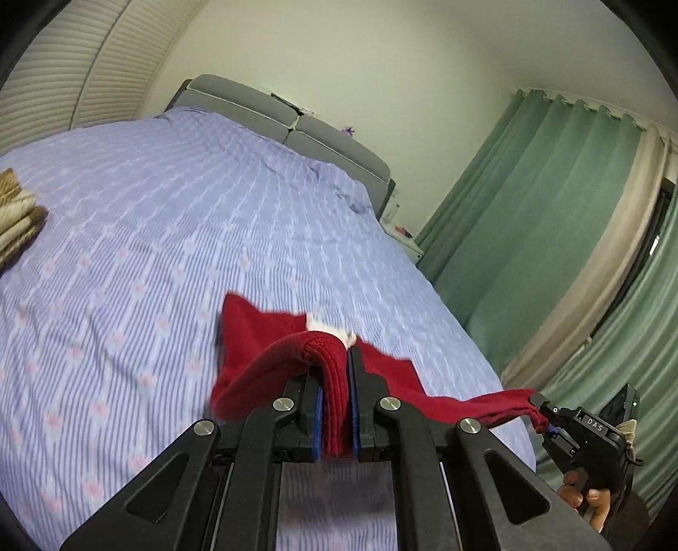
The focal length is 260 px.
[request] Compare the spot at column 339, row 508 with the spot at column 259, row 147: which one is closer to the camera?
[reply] The spot at column 339, row 508
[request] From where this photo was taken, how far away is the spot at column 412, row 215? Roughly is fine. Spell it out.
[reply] Two hundred twenty-two centimetres
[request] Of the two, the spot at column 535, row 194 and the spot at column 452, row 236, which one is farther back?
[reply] The spot at column 452, row 236
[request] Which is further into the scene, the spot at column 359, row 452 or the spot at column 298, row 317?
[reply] The spot at column 298, row 317
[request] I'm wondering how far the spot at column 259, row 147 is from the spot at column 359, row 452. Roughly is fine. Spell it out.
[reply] One hundred thirty-nine centimetres
